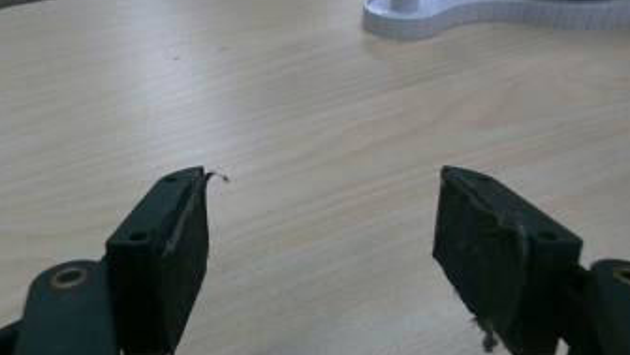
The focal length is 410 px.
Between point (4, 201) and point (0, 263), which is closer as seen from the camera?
point (0, 263)

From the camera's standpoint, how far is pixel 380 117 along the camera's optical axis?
21.5cm

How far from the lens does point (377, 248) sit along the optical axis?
15.1cm

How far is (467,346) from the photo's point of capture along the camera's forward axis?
0.411 ft

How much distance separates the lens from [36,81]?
0.819ft

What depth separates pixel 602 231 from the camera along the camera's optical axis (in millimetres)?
158

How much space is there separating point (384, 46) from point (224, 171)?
6.18 inches

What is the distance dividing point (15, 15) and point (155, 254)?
0.398m

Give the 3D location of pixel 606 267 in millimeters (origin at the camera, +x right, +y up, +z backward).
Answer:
(47, -15, -69)

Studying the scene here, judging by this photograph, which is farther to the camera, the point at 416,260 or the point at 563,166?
the point at 563,166

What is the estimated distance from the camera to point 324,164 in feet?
0.613

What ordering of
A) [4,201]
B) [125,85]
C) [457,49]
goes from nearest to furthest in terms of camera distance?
[4,201]
[125,85]
[457,49]

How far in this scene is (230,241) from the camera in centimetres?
15.4

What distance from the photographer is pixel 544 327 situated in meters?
0.076

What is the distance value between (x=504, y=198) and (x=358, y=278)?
67mm

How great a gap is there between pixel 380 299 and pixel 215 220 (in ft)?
0.230

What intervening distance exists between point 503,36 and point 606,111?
9.6 cm

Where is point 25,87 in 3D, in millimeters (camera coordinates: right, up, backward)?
(-183, 57, -244)

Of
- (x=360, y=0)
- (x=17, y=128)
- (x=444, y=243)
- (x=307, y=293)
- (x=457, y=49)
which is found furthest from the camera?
(x=360, y=0)

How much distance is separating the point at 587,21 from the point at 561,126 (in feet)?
0.430

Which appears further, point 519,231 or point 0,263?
point 0,263

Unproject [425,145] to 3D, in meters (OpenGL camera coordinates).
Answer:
(0.053, 0.015, -0.198)

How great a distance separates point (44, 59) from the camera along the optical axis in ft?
0.901
